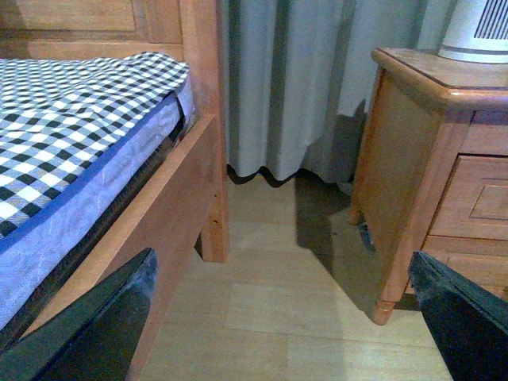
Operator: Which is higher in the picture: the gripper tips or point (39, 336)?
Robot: the gripper tips
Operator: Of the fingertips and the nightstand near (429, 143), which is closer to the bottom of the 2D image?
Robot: the fingertips
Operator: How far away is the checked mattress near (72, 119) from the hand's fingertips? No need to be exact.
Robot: 270 mm
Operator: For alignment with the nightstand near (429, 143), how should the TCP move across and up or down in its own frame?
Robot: right by 246 mm, then down by 94 mm
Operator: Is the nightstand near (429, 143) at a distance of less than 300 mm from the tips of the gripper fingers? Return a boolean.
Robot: false
